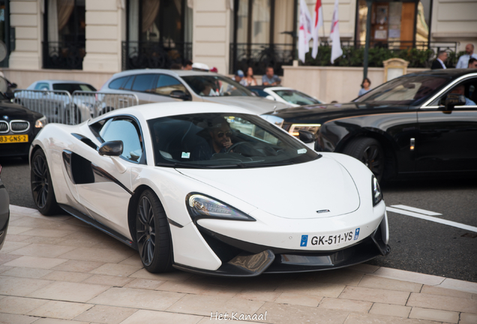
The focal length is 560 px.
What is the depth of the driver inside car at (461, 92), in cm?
732.4
